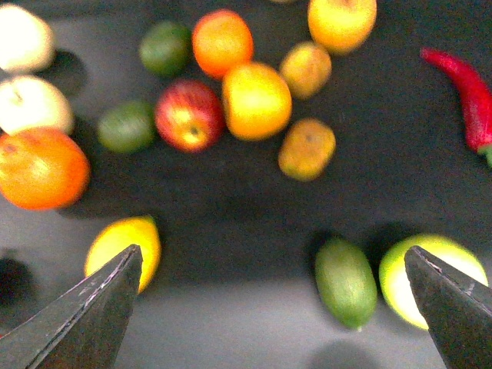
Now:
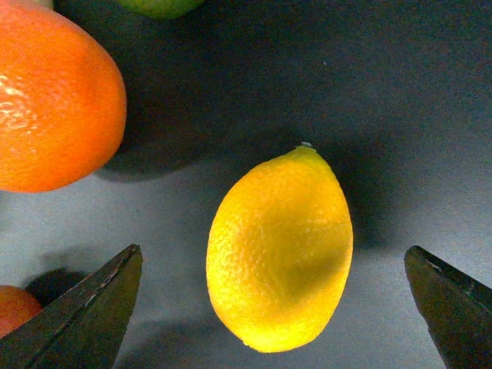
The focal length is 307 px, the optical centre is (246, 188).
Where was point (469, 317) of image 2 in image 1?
on the gripper
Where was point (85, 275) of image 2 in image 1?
[23, 262]
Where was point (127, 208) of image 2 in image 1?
[63, 230]
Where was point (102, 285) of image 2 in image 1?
on the gripper
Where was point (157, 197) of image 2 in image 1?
[82, 228]
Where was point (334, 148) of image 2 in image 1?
[169, 224]
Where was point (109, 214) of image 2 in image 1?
[53, 231]
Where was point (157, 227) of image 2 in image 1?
[76, 243]
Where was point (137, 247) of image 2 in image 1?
on the gripper
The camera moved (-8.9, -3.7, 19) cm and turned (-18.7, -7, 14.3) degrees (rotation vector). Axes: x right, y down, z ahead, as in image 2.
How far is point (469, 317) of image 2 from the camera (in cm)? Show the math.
Match in image 1: it moves with the camera, so can't triangulate
Depth ≈ 7.5 cm
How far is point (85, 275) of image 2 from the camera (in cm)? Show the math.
Match in image 1: (23, 262)
Lens distortion: small
With the camera's turn undone = (23, 262) rotated by (18.7, 7, -14.3) degrees = (94, 202)
Shift in y = 202 - 275 = -73 px
Pixels from centre = 202 - 188 = 14 px
Depth = (focal length * move down - pixels from centre * move ahead) / shift = (307 * (-3.7) - 14 * 19) / (-73) = (-1135.9 - 266) / (-73) = -1401.9 / (-73) = 19.2 cm
